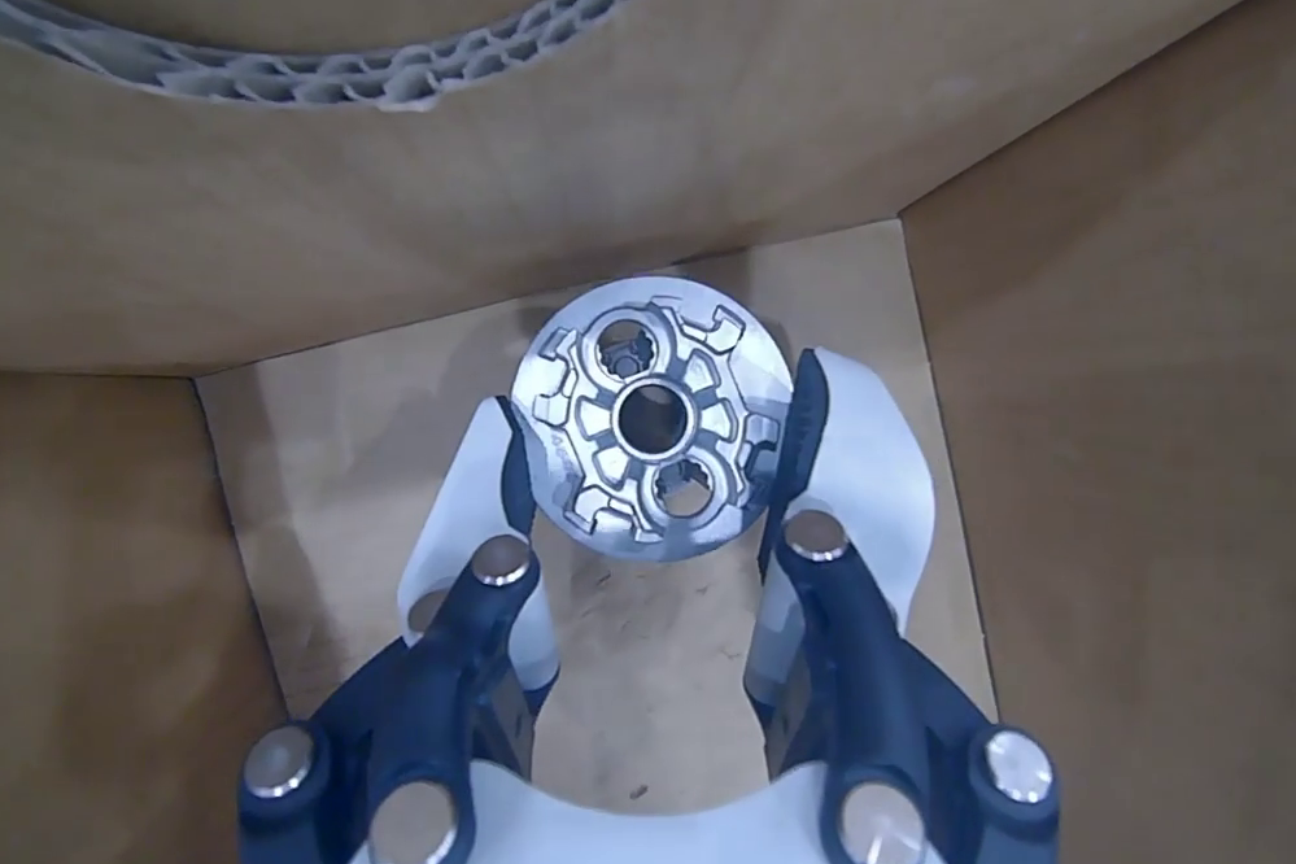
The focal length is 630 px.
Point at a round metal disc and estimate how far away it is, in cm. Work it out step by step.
Pixel: (645, 432)
Opposite edges: (616, 557), (675, 278)
Size in pixels = sqrt((675 - 616)^2 + (557 - 278)^2) = 285 px
Physical size: about 5.4 cm
Depth = focal length * physical size / size in pixels = 630 * 5.4 / 285 = 11.9 cm
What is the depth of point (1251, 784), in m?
0.11
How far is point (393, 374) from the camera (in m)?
0.18
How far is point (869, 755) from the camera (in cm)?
6.3
